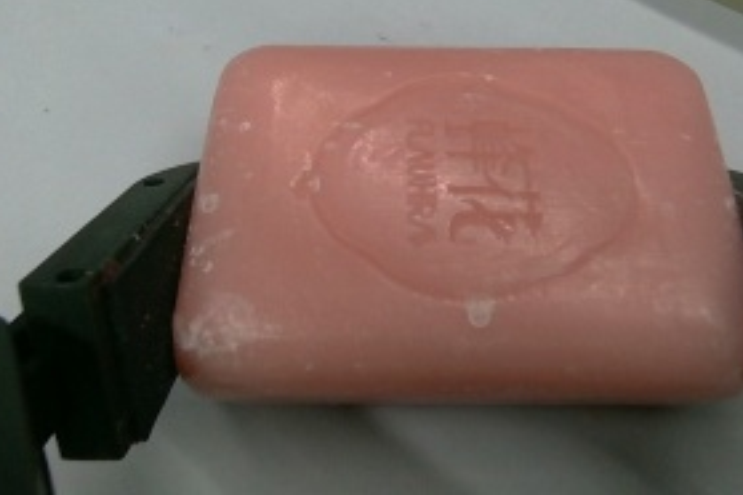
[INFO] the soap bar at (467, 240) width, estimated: 5 centimeters
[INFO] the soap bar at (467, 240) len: 7 centimeters
